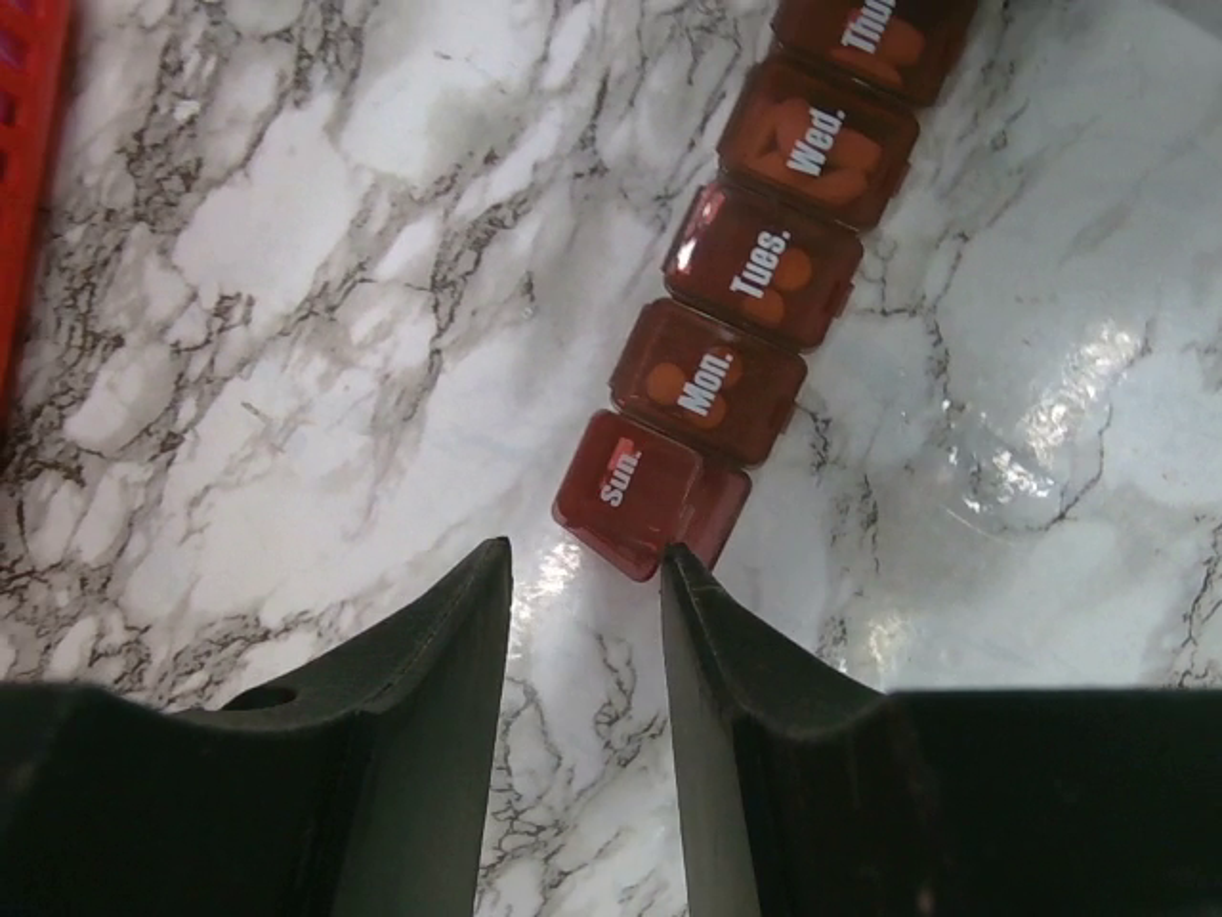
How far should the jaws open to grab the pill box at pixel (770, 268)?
2.8 cm, roughly.
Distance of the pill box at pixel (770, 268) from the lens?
17.0 cm.
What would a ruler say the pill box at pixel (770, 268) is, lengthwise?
4.2 cm, roughly.
